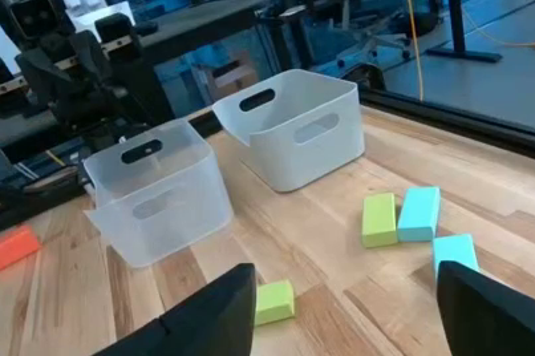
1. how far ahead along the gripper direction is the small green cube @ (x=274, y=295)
19.6 centimeters
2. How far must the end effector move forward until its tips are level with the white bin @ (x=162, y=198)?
30.6 centimeters
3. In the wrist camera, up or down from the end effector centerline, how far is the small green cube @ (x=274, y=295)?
down 12.9 centimeters
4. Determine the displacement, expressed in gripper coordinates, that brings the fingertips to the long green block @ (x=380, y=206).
right 5.2 centimeters / down 8.4 centimeters / forward 27.6 centimeters
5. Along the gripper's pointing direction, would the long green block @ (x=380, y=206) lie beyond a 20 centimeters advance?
yes
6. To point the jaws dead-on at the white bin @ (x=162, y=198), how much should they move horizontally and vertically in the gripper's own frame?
left 15.9 centimeters / down 8.7 centimeters
